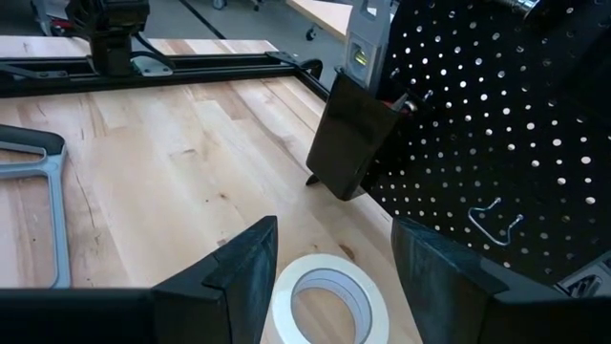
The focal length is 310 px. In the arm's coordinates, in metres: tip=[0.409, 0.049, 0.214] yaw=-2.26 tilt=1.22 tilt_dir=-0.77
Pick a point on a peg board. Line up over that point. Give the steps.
Peg board: pixel (508, 143)
Spot straight below the gripper: below the image
Error right in the image ≈ 0.205 m
Error up in the image ≈ 0.179 m
Image right, in the arm's axes = (cos(yaw), sin(yaw)) = (cos(-2.26), sin(-2.26)) = (-0.636, -0.772)
Image up, in the arm's axes = (-sin(yaw), cos(yaw)) = (0.772, -0.636)
Move = error right · image right + error up · image up = 0.205 · (-0.636, -0.772) + 0.179 · (0.772, -0.636) = (0.008, -0.272) m
Target = tip + move = (0.409, 0.049) + (0.008, -0.272) = (0.417, -0.223) m
Length of the move = √(0.008² + (-0.272)²) = 0.272 m
Already lined up (within 0.02 m)? 0.272 ≥ 0.02, so no
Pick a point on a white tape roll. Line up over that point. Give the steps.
White tape roll: pixel (323, 271)
Spot straight below the gripper: below the image
Error right in the image ≈ 0.047 m
Error up in the image ≈ 0.103 m
Image right, in the arm's axes = (cos(yaw), sin(yaw)) = (cos(-2.26), sin(-2.26)) = (-0.636, -0.772)
Image up, in the arm's axes = (-sin(yaw), cos(yaw)) = (0.772, -0.636)
Move = error right · image right + error up · image up = 0.047 · (-0.636, -0.772) + 0.103 · (0.772, -0.636) = (0.050, -0.102) m
Target = tip + move = (0.409, 0.049) + (0.050, -0.102) = (0.459, -0.053) m
Length of the move = √(0.050² + (-0.102)²) = 0.114 m
Already lined up (within 0.02 m)? 0.114 ≥ 0.02, so no
